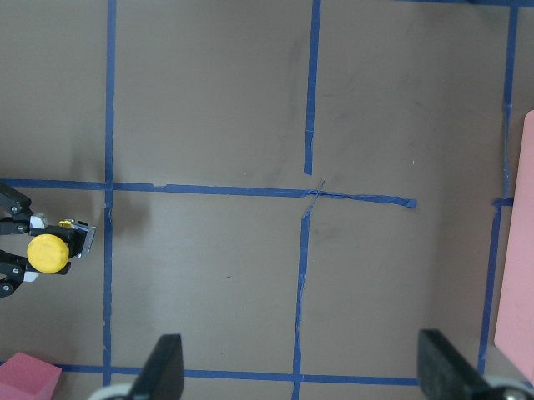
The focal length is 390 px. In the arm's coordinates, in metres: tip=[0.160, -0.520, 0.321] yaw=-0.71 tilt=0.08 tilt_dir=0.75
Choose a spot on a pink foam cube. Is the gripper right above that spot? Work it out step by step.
Pink foam cube: pixel (28, 378)
Spot straight below the gripper: (278, 241)
Error right in the picture ~ -0.302 m
Error up in the picture ~ -0.154 m
Picture right, in the arm's axes = (cos(yaw), sin(yaw)) = (cos(-0.71), sin(-0.71)) = (0.758, -0.652)
Picture up, in the arm's axes = (-sin(yaw), cos(yaw)) = (0.652, 0.758)
Move = error right * picture right + error up * picture up = -0.302 * (0.758, -0.652) + (-0.154) * (0.652, 0.758) = (-0.329, 0.080) m
New position = tip + move = (0.160, -0.520) + (-0.329, 0.080) = (-0.169, -0.440) m
Length of the move = sqrt((-0.329)**2 + 0.080**2) = 0.339 m
Lined up (within 0.02 m)? 0.339 >= 0.02, so no
